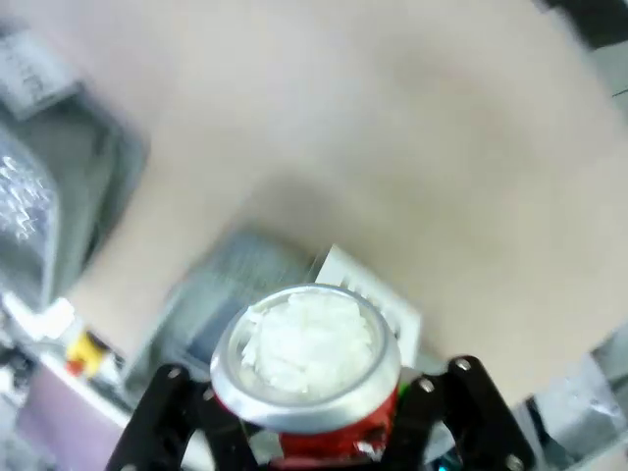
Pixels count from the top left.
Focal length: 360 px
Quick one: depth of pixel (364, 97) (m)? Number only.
0.239
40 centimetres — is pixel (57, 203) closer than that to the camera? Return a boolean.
True
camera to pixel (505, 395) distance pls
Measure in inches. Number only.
13.9
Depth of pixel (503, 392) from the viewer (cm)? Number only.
35.0
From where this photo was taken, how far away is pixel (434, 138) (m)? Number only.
0.245
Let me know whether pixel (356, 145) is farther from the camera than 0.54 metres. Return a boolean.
False
